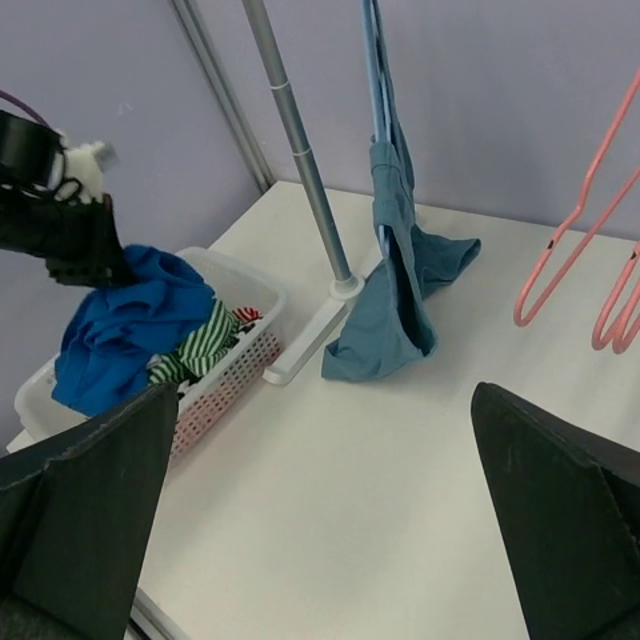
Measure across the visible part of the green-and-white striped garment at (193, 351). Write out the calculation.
Real span ≈ 4.9 cm
Edges: (184, 341), (211, 369)
Span in the image = sqrt((211 - 184)^2 + (369 - 341)^2) = 39 px
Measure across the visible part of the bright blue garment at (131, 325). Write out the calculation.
Real span ≈ 22.2 cm
Edges: (66, 405), (184, 262)
Span in the image = sqrt((184 - 66)^2 + (405 - 262)^2) = 185 px
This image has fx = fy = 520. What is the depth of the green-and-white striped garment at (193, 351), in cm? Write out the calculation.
Depth = focal length * real span / span in the image = 520 * 4.9 / 39 = 65.3 cm
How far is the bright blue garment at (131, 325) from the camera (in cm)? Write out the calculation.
Depth = focal length * real span / span in the image = 520 * 22.2 / 185 = 62.4 cm
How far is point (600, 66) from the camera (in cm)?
57.0
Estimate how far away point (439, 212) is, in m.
0.87
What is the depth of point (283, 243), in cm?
94.1
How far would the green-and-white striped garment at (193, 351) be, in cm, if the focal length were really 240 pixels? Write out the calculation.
Depth = focal length * real span / span in the image = 240 * 4.9 / 39 = 30.2 cm
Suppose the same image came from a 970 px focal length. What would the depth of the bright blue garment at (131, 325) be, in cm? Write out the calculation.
Depth = focal length * real span / span in the image = 970 * 22.2 / 185 = 116.4 cm
